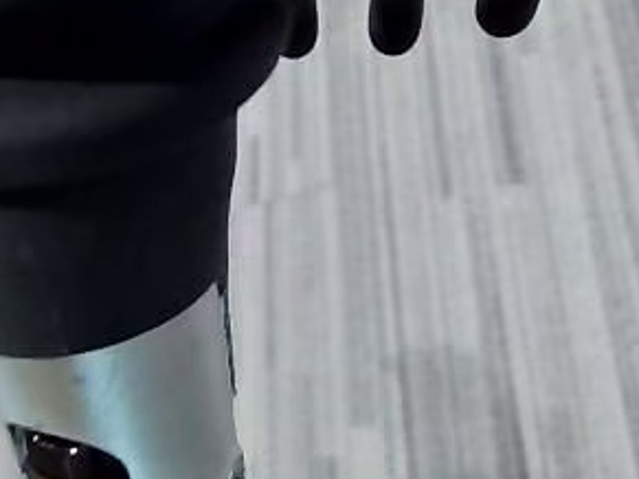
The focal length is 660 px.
estimated depth of the spot at pixel column 352, row 53: 83.1 cm
Euclidean distance the spot at pixel column 396, row 190 to the spot at pixel column 438, row 82: 13.2 cm
the spot at pixel column 438, row 82 distance from lens: 74.6 cm
depth reading for the spot at pixel column 396, row 190: 74.3 cm
depth at the spot at pixel column 497, row 240: 66.1 cm
